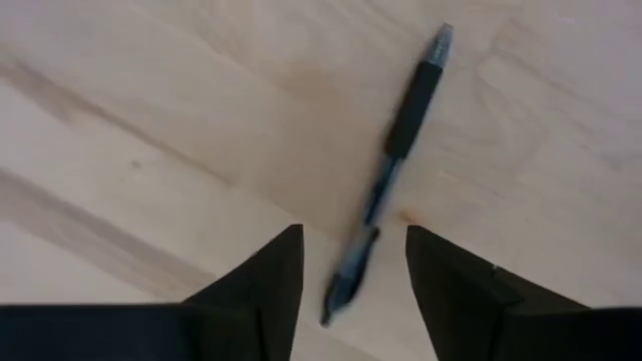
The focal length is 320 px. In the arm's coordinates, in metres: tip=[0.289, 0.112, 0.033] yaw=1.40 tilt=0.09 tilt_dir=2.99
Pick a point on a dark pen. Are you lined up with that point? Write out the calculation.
Dark pen: at (386, 173)
Going straight down, the gripper lands at: (343, 188)
Error right in the image ≈ 0.021 m
Error up in the image ≈ 0.008 m
Image right, in the arm's axes = (cos(yaw), sin(yaw)) = (cos(1.40), sin(1.40)) = (0.170, 0.985)
Image up, in the arm's axes = (-sin(yaw), cos(yaw)) = (-0.985, 0.170)
Move = error right · image right + error up · image up = 0.021 · (0.170, 0.985) + 0.008 · (-0.985, 0.170) = (-0.004, 0.022) m
New position = tip + move = (0.289, 0.112) + (-0.004, 0.022) = (0.285, 0.134) m
Distance to move = √((-0.004)² + 0.022²) = 0.022 m
Lined up (within 0.02 m)? 0.022 ≥ 0.02, so no
